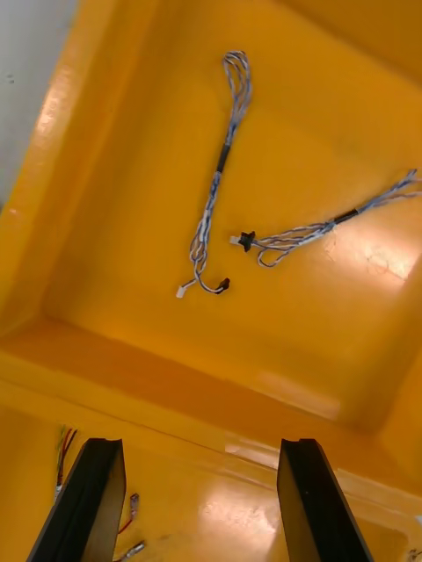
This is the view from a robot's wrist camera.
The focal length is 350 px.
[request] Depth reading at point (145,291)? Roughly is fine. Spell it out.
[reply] Two hundred fifty-eight millimetres
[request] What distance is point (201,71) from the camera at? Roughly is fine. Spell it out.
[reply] Two hundred thirty-seven millimetres
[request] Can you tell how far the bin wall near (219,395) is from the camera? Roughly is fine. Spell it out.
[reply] Two hundred fifty-two millimetres
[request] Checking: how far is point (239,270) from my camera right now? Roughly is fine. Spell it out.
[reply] Two hundred sixty-three millimetres
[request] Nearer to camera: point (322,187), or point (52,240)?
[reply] Point (52,240)
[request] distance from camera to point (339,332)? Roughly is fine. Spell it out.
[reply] Two hundred eighty-two millimetres
